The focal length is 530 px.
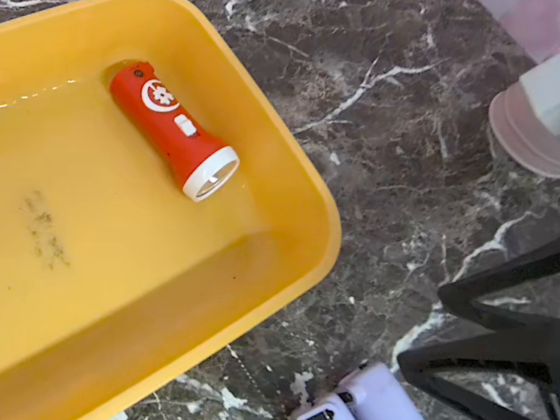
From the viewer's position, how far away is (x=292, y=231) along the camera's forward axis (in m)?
0.423

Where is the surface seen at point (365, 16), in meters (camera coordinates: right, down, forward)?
(0.081, -0.190, 0.613)

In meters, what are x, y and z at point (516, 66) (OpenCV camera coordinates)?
(0.227, -0.144, 0.673)

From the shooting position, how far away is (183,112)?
1.362ft

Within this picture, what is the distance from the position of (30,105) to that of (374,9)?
388mm

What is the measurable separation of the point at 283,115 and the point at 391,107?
0.115 m

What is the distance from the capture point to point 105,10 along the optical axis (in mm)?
386

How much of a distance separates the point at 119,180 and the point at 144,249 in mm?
55

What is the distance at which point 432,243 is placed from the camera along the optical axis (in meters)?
0.524

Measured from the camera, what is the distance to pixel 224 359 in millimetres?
397

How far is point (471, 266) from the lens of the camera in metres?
0.533

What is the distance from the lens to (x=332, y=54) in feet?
1.866

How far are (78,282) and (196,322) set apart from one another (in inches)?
3.40

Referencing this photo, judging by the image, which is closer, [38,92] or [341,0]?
[38,92]

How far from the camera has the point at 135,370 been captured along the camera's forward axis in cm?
34.5

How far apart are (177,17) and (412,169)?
251mm

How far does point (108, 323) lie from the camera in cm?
36.0

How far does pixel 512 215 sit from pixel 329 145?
0.170m

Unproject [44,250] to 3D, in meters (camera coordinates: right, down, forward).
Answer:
(-0.164, 0.029, 0.356)
